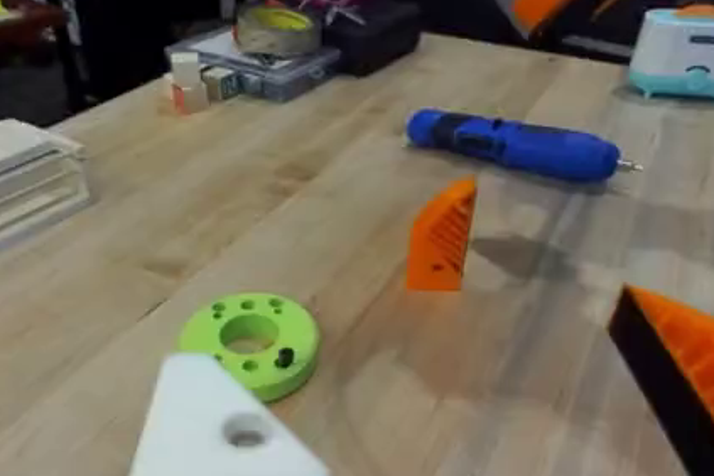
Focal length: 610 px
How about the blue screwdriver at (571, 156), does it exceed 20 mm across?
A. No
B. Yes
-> B
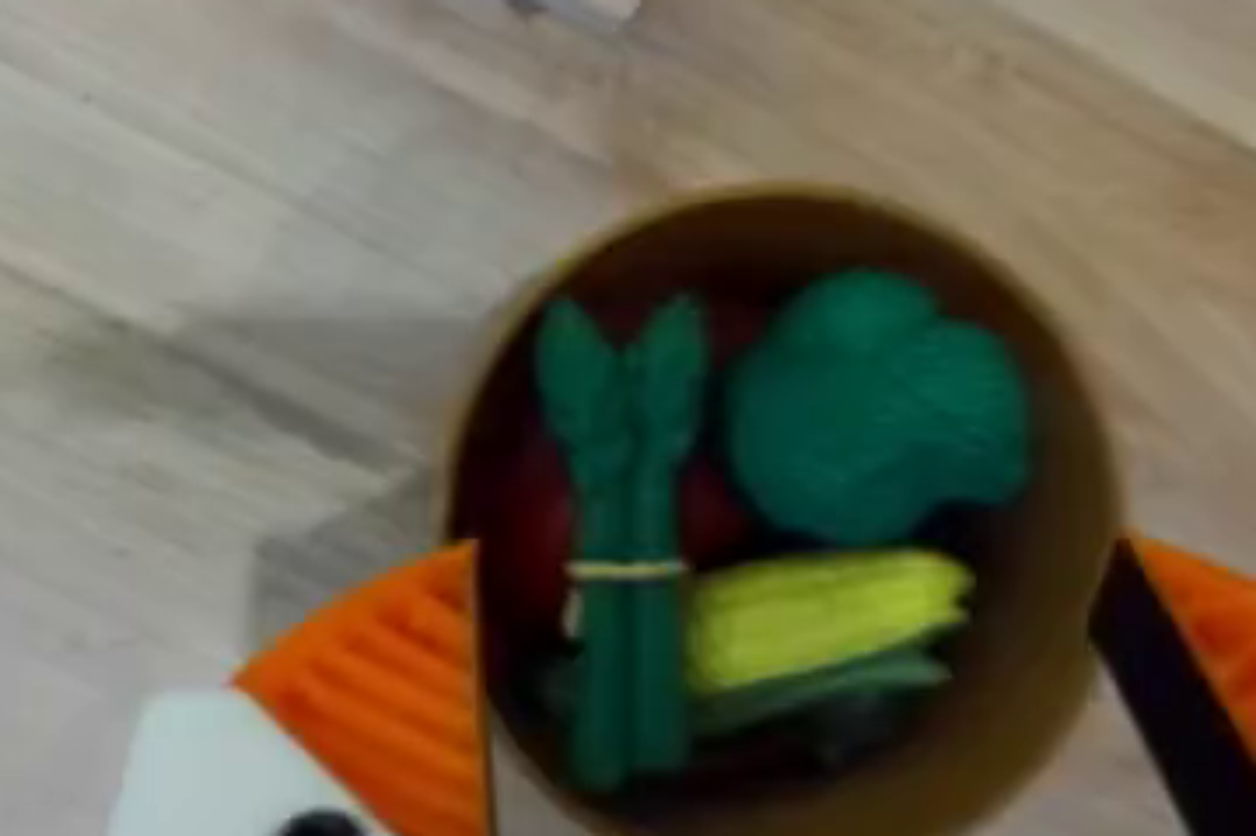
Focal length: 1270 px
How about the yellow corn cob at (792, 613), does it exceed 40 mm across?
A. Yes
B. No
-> B
